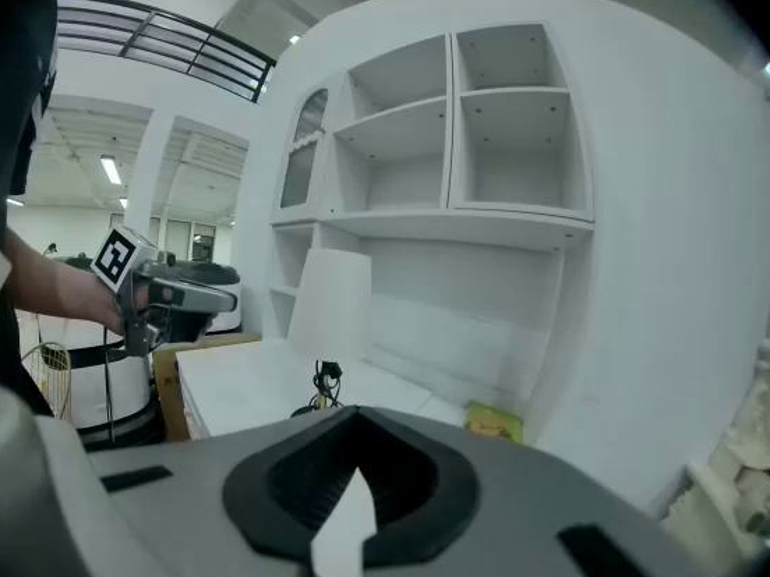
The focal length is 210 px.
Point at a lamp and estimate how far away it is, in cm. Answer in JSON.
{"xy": [332, 308], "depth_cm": 32.5}
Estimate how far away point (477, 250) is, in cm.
60.4
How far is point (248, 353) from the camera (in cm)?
71.2
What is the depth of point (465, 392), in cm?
61.7
